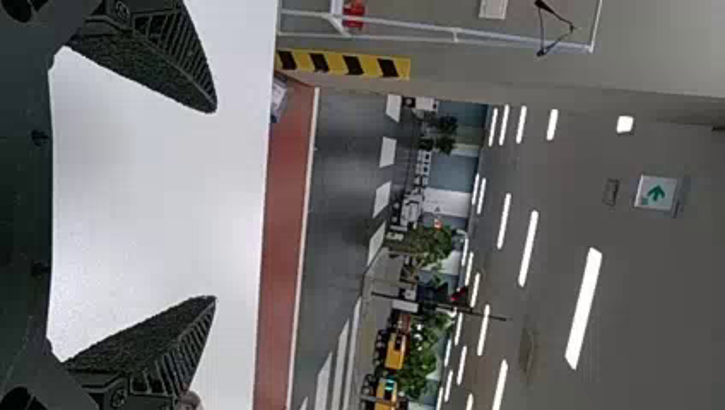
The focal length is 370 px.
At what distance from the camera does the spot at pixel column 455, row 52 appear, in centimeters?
183.3 centimeters
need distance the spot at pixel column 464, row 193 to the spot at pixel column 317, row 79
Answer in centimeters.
1093.5 centimeters
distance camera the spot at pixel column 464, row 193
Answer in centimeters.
1263.9 centimeters
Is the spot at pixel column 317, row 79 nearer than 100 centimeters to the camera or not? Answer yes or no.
no
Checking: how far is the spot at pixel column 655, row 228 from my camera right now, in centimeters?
276.5 centimeters
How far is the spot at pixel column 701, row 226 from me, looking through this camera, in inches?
91.1 inches
